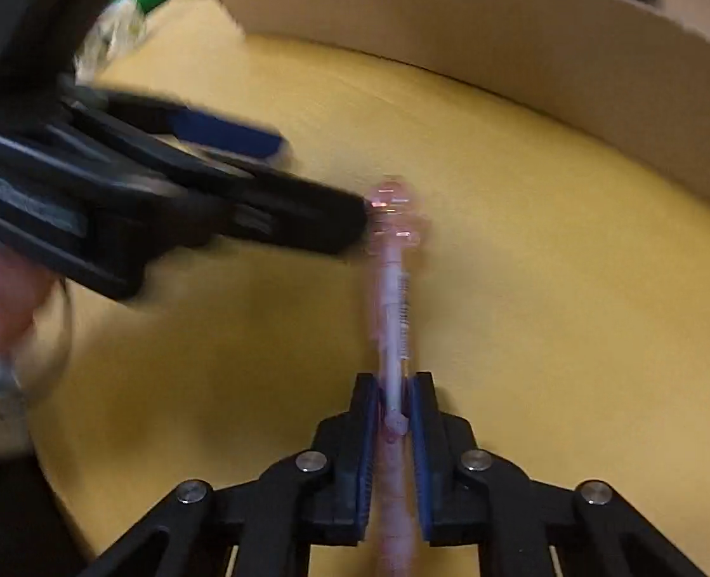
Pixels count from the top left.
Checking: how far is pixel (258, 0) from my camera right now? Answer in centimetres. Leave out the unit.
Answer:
20.3
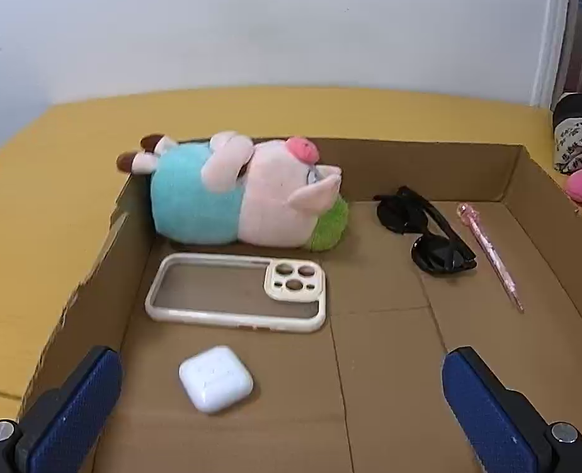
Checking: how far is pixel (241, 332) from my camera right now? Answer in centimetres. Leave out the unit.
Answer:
29.3
